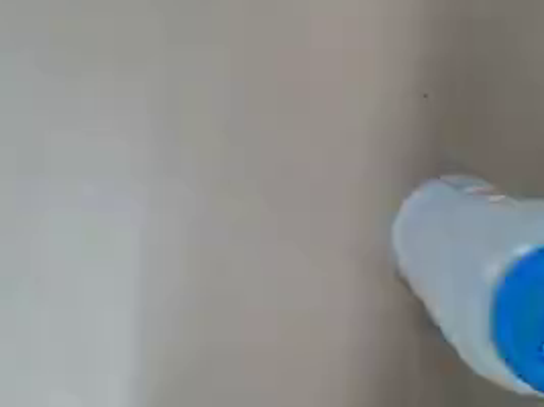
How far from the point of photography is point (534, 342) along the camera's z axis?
30.3cm

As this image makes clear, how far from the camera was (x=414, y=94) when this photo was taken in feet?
1.77

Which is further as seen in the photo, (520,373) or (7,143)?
(7,143)

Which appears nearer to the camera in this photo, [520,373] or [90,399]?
[520,373]

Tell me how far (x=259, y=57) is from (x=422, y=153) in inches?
5.09

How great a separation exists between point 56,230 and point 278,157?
0.16 metres

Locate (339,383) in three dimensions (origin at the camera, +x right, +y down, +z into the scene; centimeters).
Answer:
(4.8, 12.9, 56.1)

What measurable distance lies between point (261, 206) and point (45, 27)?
18.6 centimetres

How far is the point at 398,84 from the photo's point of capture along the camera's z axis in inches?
21.26

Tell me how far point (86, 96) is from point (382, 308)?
0.817ft

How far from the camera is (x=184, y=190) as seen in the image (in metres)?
0.55

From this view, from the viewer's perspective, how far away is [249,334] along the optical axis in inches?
22.00

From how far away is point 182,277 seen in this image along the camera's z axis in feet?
1.82

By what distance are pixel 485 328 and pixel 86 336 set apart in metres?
0.32

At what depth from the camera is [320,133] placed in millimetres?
545

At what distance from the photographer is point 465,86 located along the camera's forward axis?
539mm

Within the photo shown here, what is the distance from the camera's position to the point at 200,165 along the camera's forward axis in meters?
0.55

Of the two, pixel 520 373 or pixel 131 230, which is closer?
pixel 520 373

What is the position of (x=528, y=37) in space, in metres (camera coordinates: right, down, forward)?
(0.177, -0.115, 0.534)

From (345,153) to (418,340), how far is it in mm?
143

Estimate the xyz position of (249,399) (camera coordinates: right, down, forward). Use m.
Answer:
(-0.015, 0.140, 0.563)
